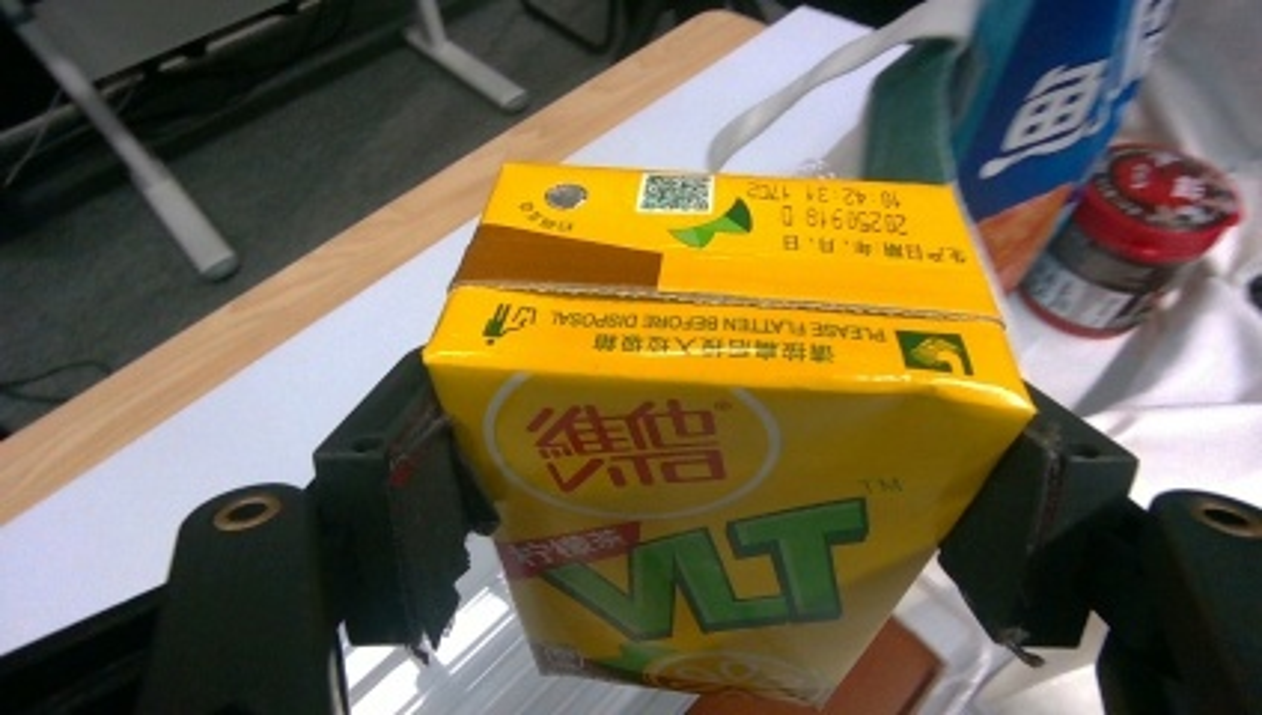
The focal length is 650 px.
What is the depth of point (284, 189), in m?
1.441
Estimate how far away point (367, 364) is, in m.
0.353
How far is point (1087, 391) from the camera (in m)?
0.309
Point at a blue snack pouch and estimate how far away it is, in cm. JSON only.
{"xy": [1055, 90], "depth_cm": 20.8}
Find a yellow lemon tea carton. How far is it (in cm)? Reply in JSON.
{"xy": [715, 448], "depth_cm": 7.9}
